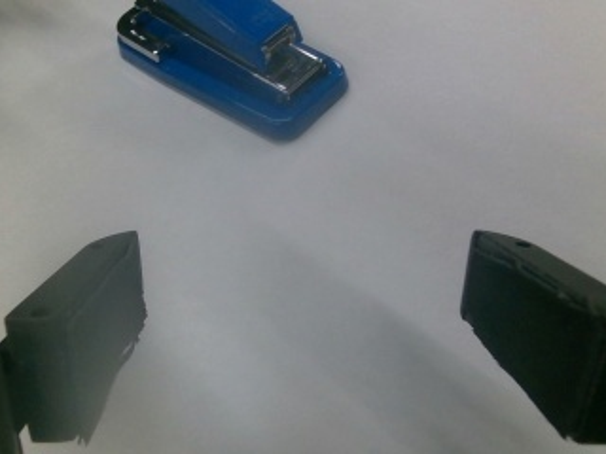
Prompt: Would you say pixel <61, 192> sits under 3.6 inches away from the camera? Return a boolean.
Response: False

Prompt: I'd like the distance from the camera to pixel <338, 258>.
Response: About 6 inches

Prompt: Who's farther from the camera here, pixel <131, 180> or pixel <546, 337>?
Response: Pixel <131, 180>

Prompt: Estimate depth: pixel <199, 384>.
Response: About 5 inches

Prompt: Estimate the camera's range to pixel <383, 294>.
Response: About 6 inches

